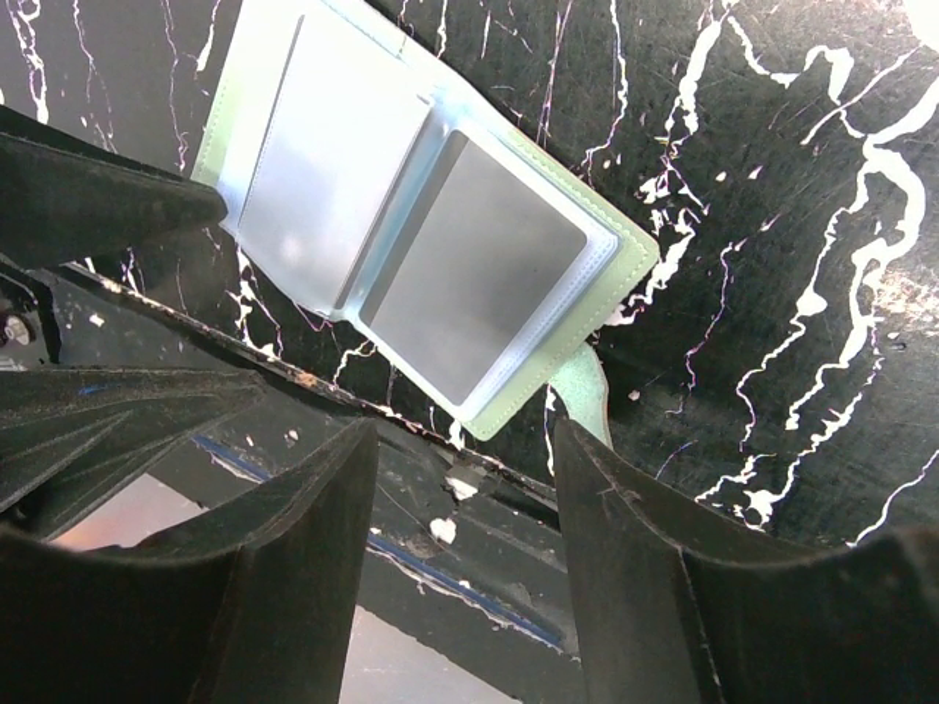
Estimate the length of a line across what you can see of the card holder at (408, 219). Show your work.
Physical span ≈ 16.5 cm
Edge pixels: (227, 62), (571, 352)
Span in pixels = √((571 − 227)² + (352 − 62)²) = 450 px
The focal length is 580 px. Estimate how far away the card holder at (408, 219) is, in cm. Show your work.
Depth = focal length × physical span / span in pixels = 580 × 16.5 / 450 = 21.3 cm
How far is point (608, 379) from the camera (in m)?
0.20
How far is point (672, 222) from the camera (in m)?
0.17
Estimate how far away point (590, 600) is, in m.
0.11
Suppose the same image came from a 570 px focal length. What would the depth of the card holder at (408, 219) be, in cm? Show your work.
Depth = focal length × physical span / span in pixels = 570 × 16.5 / 450 = 20.9 cm
